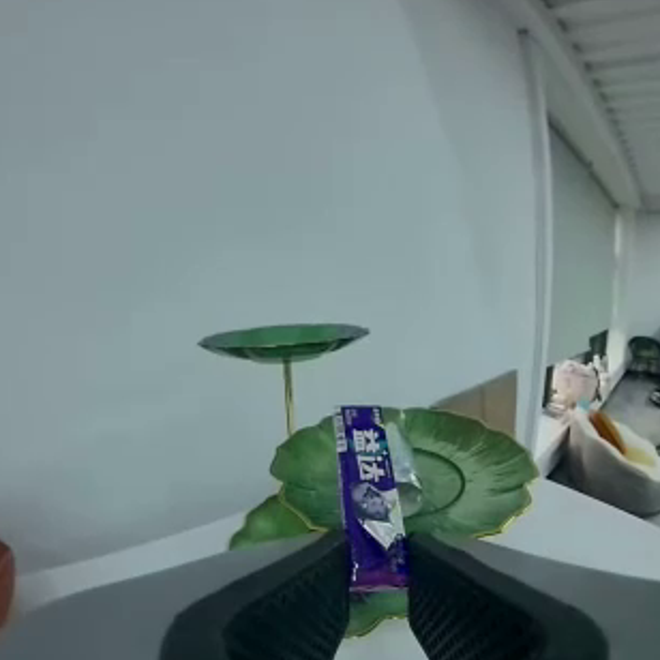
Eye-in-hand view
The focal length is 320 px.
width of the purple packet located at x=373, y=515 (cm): 2.1
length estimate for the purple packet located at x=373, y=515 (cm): 6.9
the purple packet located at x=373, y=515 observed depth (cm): 11.2
